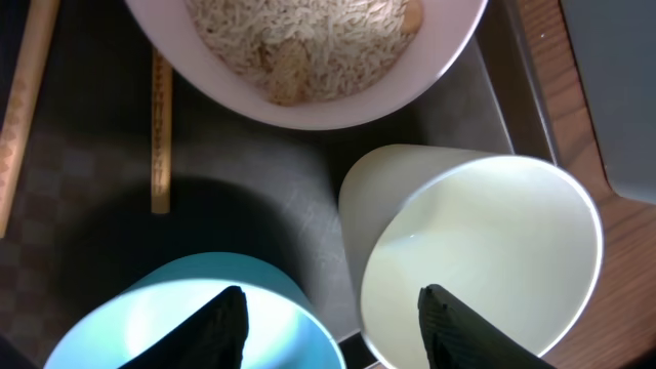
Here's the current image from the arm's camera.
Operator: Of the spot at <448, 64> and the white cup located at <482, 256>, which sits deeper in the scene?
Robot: white cup located at <482, 256>
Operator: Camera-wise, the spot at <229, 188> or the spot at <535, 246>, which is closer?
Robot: spot at <535, 246>
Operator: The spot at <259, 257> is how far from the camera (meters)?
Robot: 0.171
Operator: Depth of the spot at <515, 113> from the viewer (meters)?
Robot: 0.170
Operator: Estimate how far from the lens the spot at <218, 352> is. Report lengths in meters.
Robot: 0.081
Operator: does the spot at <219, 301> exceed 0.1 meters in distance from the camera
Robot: No
